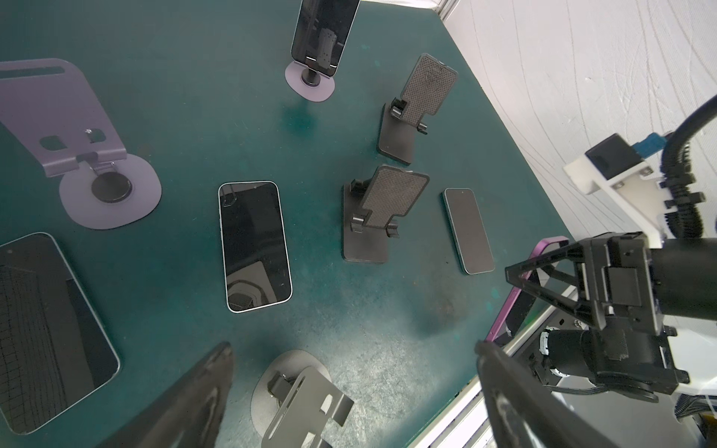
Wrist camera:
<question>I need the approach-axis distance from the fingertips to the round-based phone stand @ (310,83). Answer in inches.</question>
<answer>Approximately 16.5 inches.</answer>
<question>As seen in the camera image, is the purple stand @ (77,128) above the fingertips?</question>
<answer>Yes.</answer>
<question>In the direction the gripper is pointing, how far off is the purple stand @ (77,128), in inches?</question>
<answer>Approximately 6.5 inches.</answer>
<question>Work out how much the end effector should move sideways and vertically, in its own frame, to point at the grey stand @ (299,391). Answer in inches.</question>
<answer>Move the gripper 1.6 inches left and 4.5 inches down.</answer>
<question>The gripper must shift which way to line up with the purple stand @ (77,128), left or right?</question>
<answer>From what I can see, left.</answer>
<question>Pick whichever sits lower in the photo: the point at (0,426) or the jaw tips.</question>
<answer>The point at (0,426) is lower in the photo.</answer>
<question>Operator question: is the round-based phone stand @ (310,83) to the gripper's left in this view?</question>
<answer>Yes</answer>
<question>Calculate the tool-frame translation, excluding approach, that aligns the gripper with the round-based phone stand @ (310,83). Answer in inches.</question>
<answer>Shift 2.7 inches left and 3.2 inches up.</answer>
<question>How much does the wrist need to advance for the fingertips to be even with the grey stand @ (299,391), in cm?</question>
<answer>Roughly 5.6 centimeters.</answer>
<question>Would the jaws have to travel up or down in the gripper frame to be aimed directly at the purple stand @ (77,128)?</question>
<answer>Move the gripper up.</answer>
